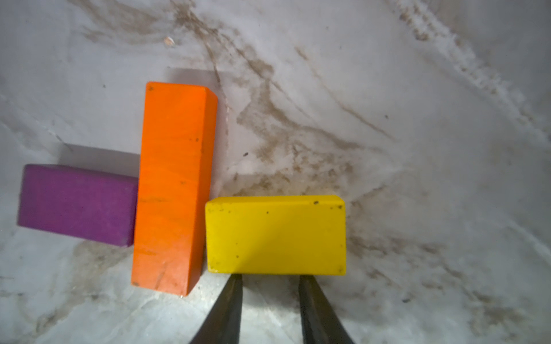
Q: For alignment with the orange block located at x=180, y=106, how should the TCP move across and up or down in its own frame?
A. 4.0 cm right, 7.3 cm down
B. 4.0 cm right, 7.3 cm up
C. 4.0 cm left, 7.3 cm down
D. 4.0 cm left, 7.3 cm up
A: D. 4.0 cm left, 7.3 cm up
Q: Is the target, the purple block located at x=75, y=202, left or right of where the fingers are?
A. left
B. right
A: A. left
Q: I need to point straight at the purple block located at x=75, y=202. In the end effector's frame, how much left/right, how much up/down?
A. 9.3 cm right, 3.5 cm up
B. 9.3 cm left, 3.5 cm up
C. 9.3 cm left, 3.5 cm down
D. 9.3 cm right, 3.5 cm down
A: B. 9.3 cm left, 3.5 cm up
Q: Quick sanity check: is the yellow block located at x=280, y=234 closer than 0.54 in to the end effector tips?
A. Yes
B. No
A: B. No
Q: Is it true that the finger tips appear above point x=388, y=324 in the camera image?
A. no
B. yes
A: B. yes
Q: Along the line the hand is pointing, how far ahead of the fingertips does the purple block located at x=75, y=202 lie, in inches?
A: 0.5 in
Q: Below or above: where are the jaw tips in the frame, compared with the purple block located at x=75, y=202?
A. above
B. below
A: B. below
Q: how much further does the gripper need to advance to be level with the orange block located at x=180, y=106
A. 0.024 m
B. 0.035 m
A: A. 0.024 m
